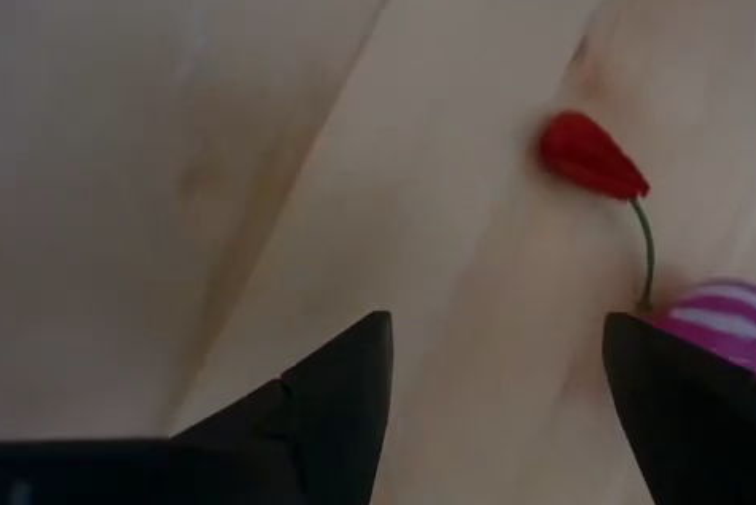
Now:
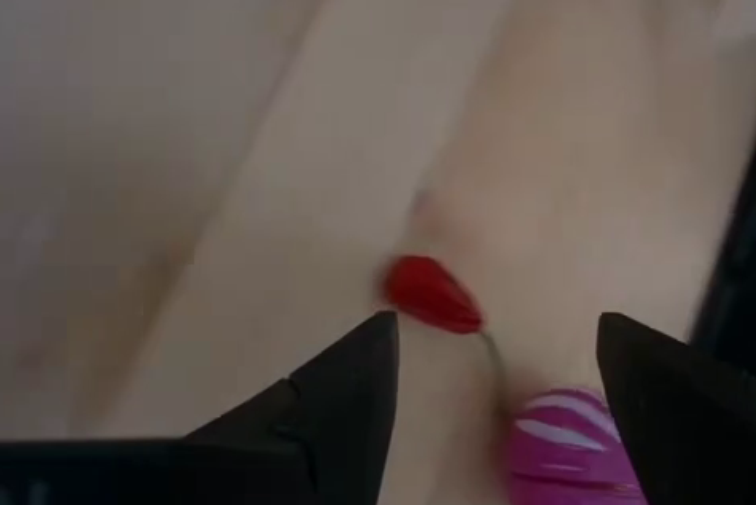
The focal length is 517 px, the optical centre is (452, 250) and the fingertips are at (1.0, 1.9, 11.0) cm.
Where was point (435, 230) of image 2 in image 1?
[595, 88]
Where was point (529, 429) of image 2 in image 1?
[689, 318]
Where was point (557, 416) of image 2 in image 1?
[722, 306]
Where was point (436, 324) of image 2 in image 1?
[592, 189]
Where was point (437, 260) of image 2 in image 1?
[596, 121]
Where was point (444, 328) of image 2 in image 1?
[601, 194]
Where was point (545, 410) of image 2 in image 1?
[704, 299]
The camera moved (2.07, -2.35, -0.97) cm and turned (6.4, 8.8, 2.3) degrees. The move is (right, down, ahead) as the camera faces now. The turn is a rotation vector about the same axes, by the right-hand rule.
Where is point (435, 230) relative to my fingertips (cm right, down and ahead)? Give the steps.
In image 1: (595, 88)
Lens distortion: small
Without the rotation = (595, 88) rotated by (-6.4, -8.8, -2.3) degrees = (505, 150)
Disparity in y = 150 − 230 = -80 px
Pixels from centre = 150 − 250 = -100 px
Depth = (focal length × move down − pixels from centre × move ahead) / disparity = (517 × (-2.35) − (-100) × (-0.97)) / (-80) = (-1214.95 − 97) / (-80) = -1311.95 / (-80) = 16.4 cm
Right of the camera = (x − centre x) × depth / focal length = (435 − 452) × 16.4 / 517 = -0.5 cm
Down from the camera = (y − centre y) × depth / focal length = (230 − 250) × 16.4 / 517 = -0.6 cm
From the fingertips = (right, down, depth) − fingertips = (-0.5, -0.6, 16.4) − (1.0, 1.9, 11.0) = (-1.5, -2.5, 5.4) cm
If I closed now, would that point be between the fingertips? no
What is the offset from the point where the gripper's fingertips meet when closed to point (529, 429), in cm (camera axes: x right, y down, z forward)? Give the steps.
In image 1: (689, 318)
Lens distortion: small
Without the rotation = (689, 318) rotated by (-6.4, -8.8, -2.3) degrees = (606, 365)
Disparity in x = 606 − 529 = 77 px
Pixels from centre = 606 − 452 = 154 px
Depth = (focal length × move right − pixels from centre × move ahead) / disparity = (517 × 2.07 − 154 × (-0.97)) / 77 = (1070.19 − (-149.38)) / 77 = 1219.57 / 77 = 15.8 cm
Right of the camera = (x − centre x) × depth / focal length = (529 − 452) × 15.8 / 517 = 2.4 cm
Down from the camera = (y − centre y) × depth / focal length = (429 − 250) × 15.8 / 517 = 5.5 cm
From the fingertips = (right, down, depth) − fingertips = (2.4, 5.5, 15.8) − (1.0, 1.9, 11.0) = (1.4, 3.6, 4.8) cm
If I closed now, would that point be between the fingertips? no
